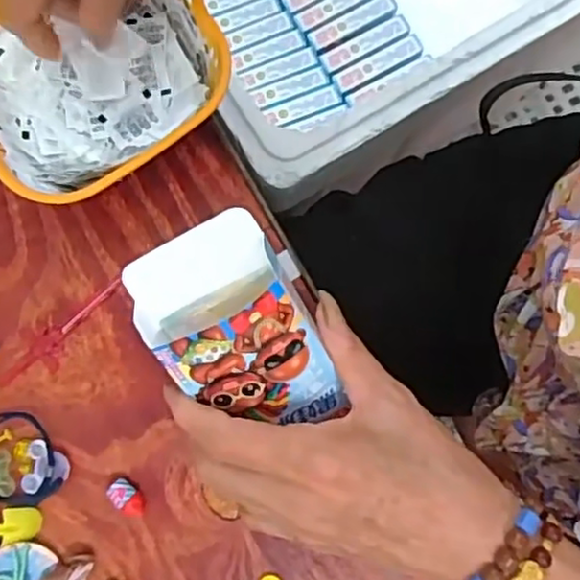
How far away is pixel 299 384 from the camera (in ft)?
1.008

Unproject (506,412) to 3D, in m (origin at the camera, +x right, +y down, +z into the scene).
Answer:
(0.129, 0.073, 0.415)

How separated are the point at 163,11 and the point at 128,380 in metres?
0.208

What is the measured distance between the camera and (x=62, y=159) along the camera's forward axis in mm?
359

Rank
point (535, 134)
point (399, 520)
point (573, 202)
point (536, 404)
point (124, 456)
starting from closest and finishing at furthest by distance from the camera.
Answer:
point (399, 520) → point (573, 202) → point (124, 456) → point (536, 404) → point (535, 134)

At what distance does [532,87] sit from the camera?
0.731m

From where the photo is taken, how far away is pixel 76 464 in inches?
14.30

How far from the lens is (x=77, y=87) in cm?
35.7

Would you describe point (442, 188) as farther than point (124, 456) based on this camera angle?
Yes

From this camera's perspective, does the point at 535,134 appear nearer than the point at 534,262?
No

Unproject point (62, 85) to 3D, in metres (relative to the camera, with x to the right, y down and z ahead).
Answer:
(-0.127, -0.114, 0.357)

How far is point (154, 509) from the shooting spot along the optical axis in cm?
36.3

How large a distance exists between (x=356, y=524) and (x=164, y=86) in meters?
0.238

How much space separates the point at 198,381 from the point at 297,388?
4.5 cm

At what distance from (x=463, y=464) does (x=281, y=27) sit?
0.477 meters

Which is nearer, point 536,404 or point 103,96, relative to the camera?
point 103,96

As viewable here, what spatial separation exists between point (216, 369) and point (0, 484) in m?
0.152

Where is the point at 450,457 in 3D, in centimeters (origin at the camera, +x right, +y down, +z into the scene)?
(6.6, 6.9, 28.9)

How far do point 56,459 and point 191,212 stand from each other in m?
0.154

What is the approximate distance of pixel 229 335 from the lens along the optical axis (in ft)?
0.929

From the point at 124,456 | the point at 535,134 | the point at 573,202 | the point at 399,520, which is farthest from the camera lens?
the point at 535,134

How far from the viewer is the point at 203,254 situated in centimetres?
29.2

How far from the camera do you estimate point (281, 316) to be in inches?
11.38
